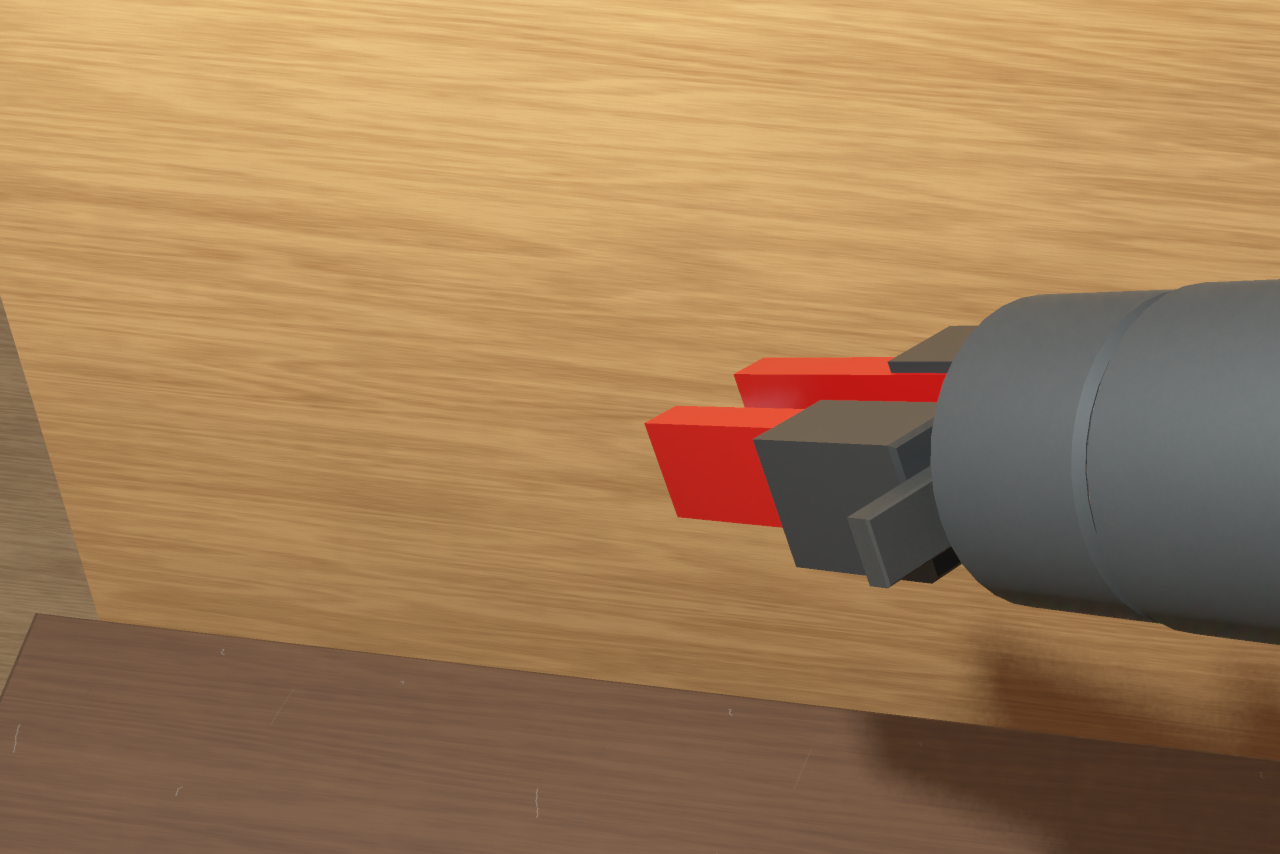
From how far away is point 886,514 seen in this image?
0.385 m

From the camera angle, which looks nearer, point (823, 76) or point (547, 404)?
point (823, 76)

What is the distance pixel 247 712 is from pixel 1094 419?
0.421 meters

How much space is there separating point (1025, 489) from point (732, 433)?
0.315ft

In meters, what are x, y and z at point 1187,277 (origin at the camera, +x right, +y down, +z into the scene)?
(0.163, -0.045, 0.624)

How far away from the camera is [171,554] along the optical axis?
796mm

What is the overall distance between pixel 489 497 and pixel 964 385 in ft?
1.240

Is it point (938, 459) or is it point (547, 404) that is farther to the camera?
point (547, 404)

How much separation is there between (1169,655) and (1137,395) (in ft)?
1.408

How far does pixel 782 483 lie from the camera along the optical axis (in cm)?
42.6

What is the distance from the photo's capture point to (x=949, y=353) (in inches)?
17.27

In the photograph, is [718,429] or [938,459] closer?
[938,459]

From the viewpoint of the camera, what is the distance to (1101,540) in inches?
14.08

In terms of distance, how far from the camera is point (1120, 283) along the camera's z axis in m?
0.629

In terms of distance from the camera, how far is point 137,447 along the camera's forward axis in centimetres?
75.2

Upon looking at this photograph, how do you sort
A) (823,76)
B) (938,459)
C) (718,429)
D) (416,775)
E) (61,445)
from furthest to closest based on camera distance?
(61,445) → (416,775) → (823,76) → (718,429) → (938,459)

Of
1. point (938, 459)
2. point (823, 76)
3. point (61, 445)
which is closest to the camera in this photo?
point (938, 459)

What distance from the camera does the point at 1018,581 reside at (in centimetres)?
38.6

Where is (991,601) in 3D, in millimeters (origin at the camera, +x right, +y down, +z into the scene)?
(126, 62, 748)

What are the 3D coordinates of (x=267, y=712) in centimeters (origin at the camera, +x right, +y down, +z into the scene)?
(-12.6, 9.7, 70.8)

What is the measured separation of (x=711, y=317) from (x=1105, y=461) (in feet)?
1.045

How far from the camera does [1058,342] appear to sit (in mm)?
374
